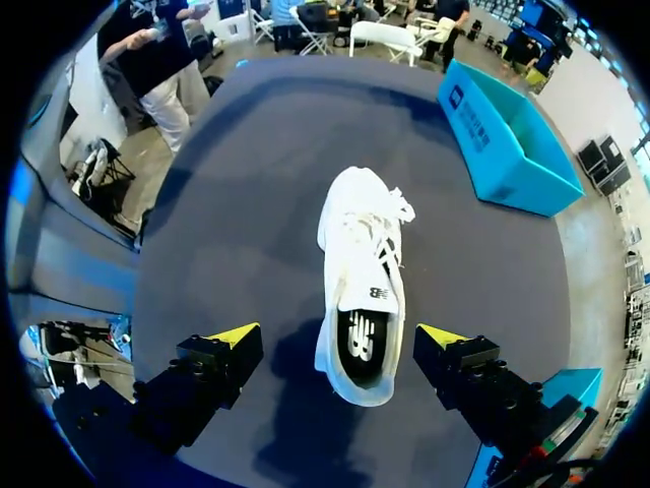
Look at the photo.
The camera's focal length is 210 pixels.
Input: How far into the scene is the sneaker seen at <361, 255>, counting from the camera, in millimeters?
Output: 194mm
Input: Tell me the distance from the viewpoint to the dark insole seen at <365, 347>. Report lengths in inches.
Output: 7.1in
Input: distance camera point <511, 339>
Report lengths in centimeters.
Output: 26.4cm
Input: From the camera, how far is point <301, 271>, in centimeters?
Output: 28.6cm
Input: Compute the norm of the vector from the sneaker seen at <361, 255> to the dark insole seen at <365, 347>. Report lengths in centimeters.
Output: 8.5cm
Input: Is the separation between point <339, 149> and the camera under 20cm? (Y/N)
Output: N
